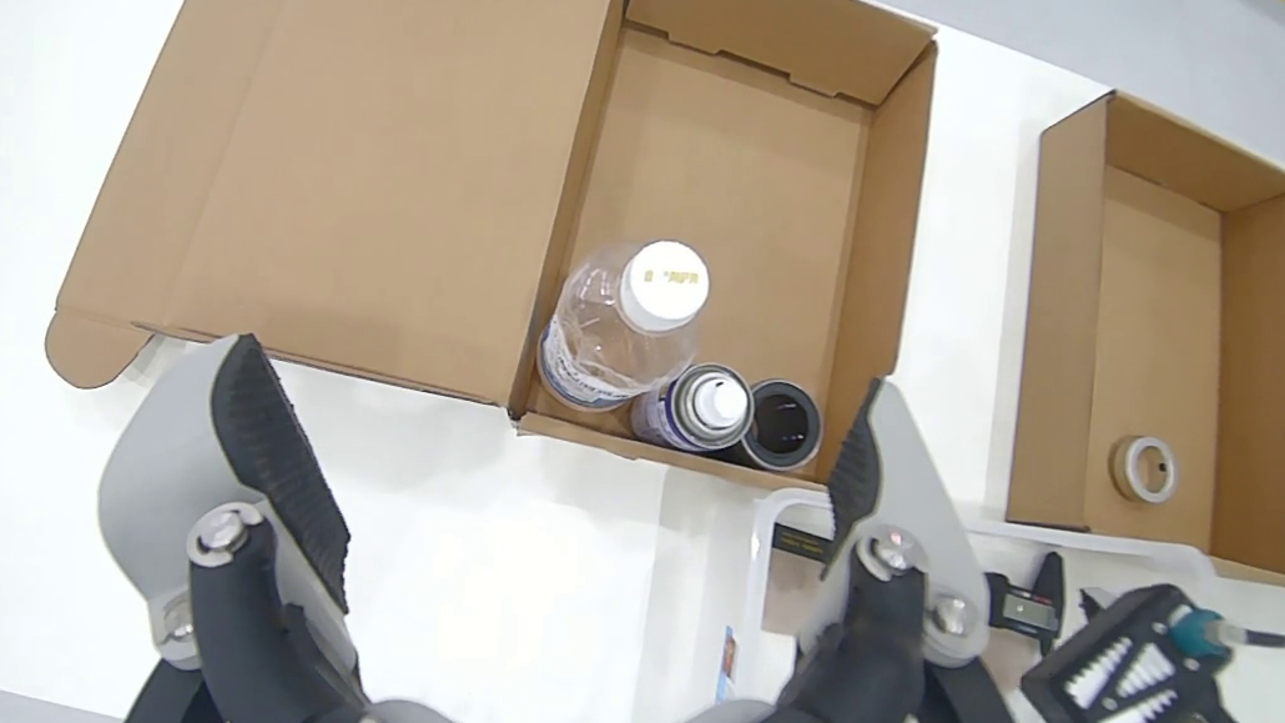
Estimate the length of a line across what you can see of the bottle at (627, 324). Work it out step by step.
Physical size ≈ 6.6 cm
Endpoints: (555, 310), (696, 338)
Apparent size = sqrt((696 - 555)^2 + (338 - 310)^2) = 144 px
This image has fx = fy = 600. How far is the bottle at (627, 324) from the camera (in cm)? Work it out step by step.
Distance = focal length * physical size / apparent size = 600 * 6.6 / 144 = 27.5 cm
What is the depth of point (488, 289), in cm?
32.7
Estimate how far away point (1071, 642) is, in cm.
22.4
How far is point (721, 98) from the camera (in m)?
0.432
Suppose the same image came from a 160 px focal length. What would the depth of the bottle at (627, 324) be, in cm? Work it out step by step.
Distance = focal length * physical size / apparent size = 160 * 6.6 / 144 = 7.3 cm
